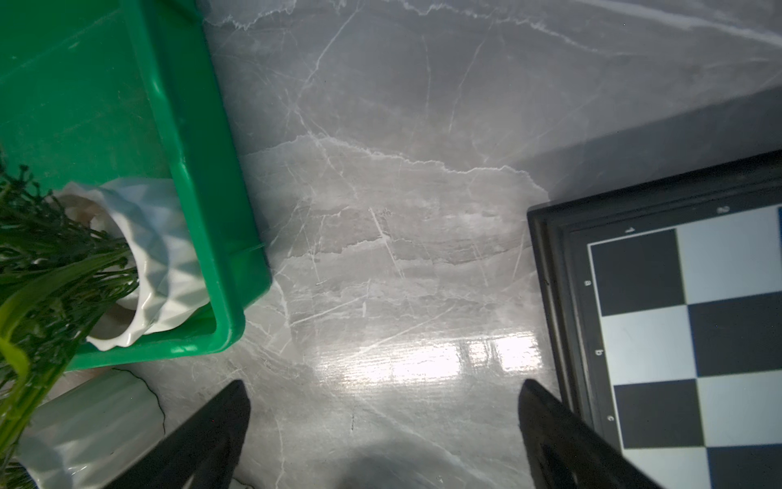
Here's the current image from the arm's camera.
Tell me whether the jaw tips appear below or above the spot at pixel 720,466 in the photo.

Above

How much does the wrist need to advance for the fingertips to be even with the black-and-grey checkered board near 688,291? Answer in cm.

Approx. 4.3 cm

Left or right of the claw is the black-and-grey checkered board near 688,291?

Right

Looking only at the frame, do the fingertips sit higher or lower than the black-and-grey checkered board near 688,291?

Lower

